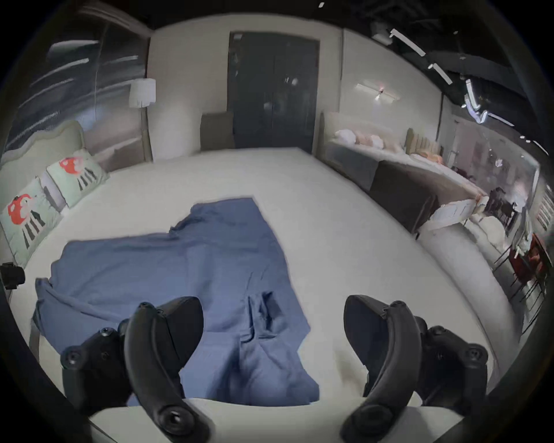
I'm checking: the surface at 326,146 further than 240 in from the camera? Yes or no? No.
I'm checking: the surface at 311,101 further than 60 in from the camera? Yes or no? Yes.
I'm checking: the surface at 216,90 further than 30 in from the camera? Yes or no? Yes.
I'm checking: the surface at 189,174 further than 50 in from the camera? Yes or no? No.
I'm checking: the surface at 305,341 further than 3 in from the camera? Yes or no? Yes.
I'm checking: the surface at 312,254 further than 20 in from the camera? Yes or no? No.
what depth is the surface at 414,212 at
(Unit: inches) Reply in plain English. The surface at 414,212 has a depth from the camera of 39.3 in.
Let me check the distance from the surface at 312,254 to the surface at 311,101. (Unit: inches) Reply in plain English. Between the surface at 312,254 and the surface at 311,101, the distance is 113.6 in.
